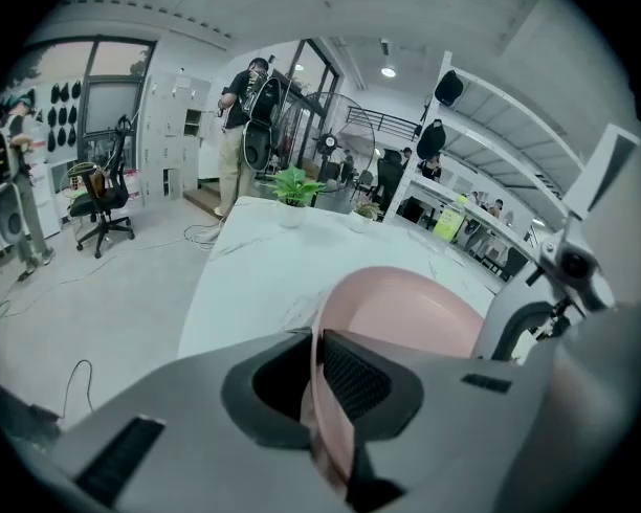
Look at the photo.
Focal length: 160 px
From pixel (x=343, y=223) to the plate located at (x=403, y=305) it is 269 mm.
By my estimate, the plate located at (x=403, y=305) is 184 mm from the camera.
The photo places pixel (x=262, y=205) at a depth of 338 mm.
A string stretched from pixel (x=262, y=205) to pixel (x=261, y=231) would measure 127 mm.
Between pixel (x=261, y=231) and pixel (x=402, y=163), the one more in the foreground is pixel (x=261, y=231).
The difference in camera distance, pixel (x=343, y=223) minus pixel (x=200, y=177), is -1823 mm.
